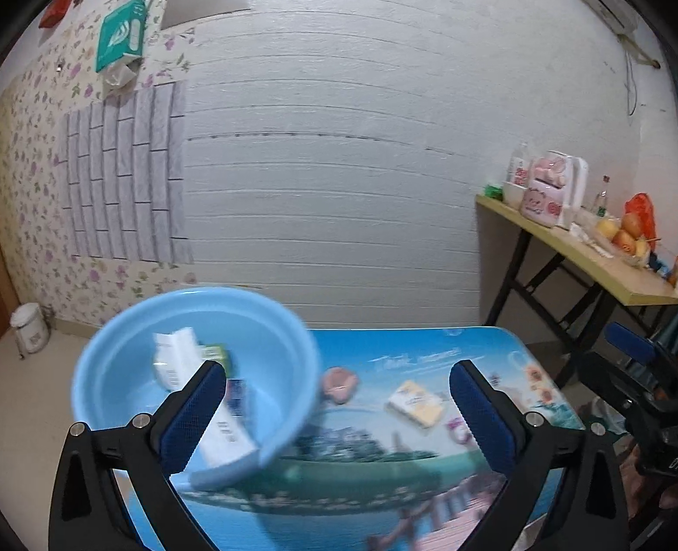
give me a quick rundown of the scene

An indoor room with a white brick-pattern wall and floral wallpaper on the left. A table with a printed scenic picture holds a big plastic tub and a few small items, with gripper fingers in the foreground. On the right, a side table holds fruit, bottles and a pink and white item.

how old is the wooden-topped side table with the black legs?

Can't tell its age from a photo.

Where along the depth axis is the picture-printed table at pixel (382, 469), counting from the camera (cm)?

21.8

Please report the distance between the lens and the yellow-white packet at pixel (419, 403). (in cm)

27.5

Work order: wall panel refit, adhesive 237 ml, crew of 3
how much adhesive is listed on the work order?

237 ml

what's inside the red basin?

Basin is light blue, not red; some packets inside.

